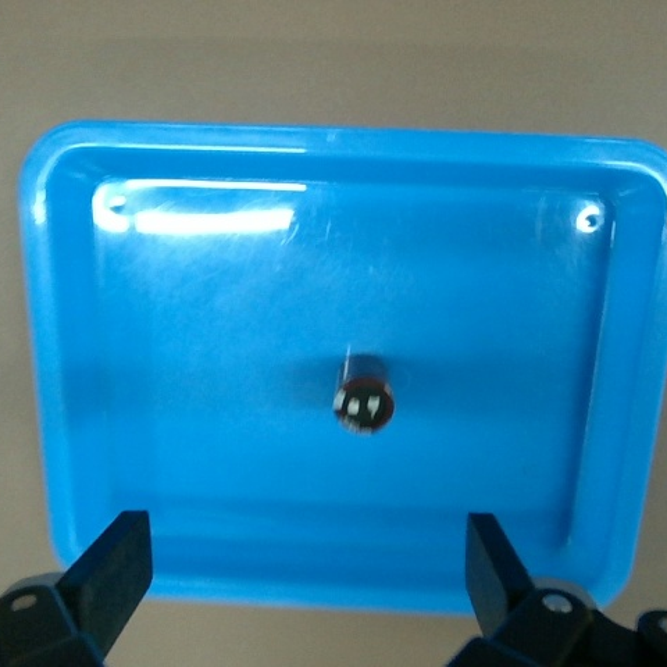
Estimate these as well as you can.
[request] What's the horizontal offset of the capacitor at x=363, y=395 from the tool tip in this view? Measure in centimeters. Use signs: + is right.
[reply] 2.1
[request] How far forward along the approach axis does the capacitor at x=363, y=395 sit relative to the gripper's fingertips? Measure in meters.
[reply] 0.106
